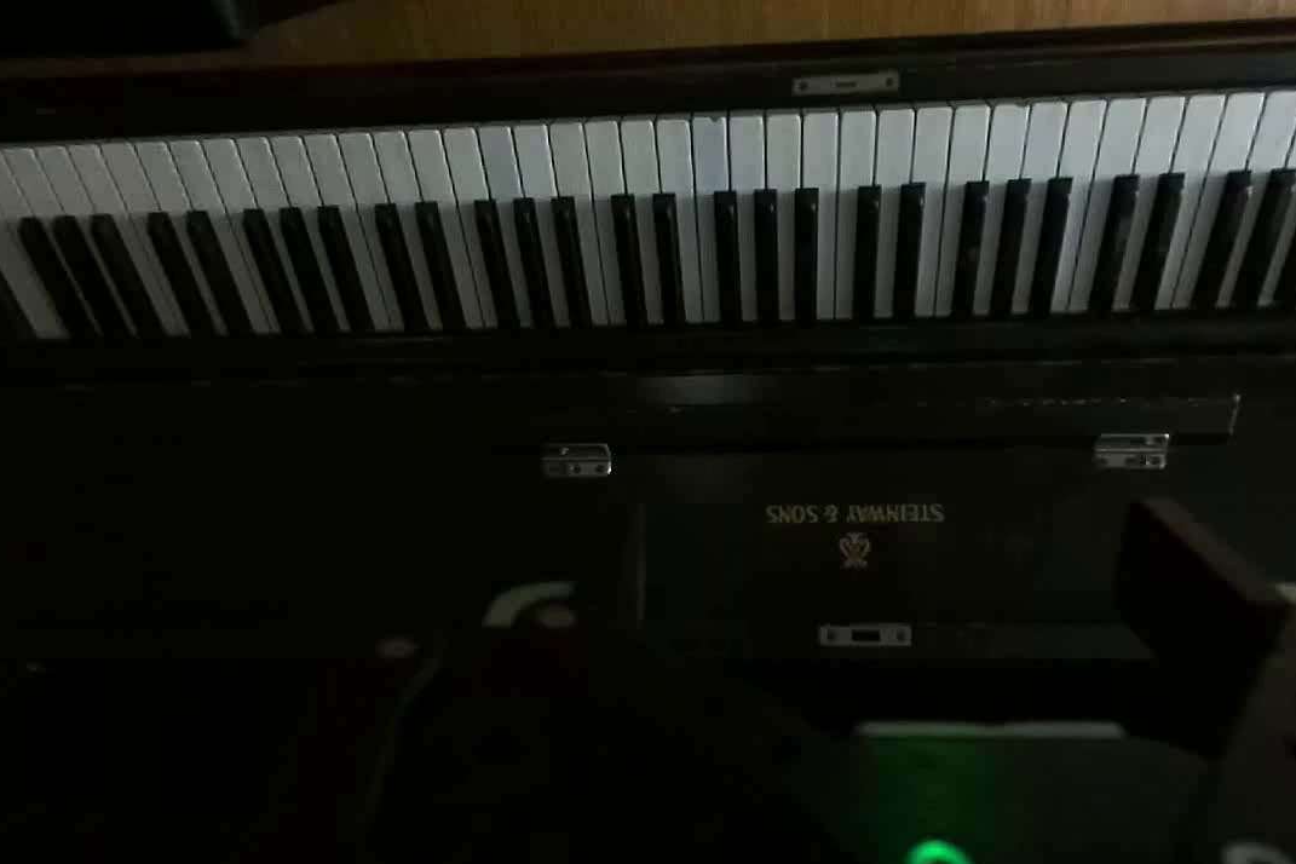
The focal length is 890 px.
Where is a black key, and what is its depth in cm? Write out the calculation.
Location: (104, 228)
Edges: (96, 214), (153, 337)
Size in the image = √((153 - 96)² + (337 - 214)²) = 136 px
Real size ≈ 10.2 cm
Depth = focal length · real size / size in the image = 890 · 10.2 / 136 = 66.8 cm
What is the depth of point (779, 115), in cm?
56.5
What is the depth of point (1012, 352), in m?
0.621
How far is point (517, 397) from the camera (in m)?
0.656
